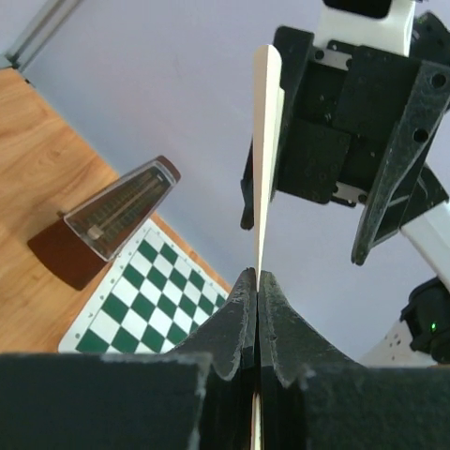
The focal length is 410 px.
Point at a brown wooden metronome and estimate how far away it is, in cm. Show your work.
Position in the image: (76, 246)
Edges: (49, 270), (165, 158)
Apparent span = sqrt((165 - 49)**2 + (270 - 158)**2) = 161 px
Physical span ~ 21.0 cm
Depth = focal length * physical span / apparent span = 410 * 21.0 / 161 = 53.5 cm
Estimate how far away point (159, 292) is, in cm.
67.0
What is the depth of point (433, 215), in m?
0.381
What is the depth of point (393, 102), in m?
0.238
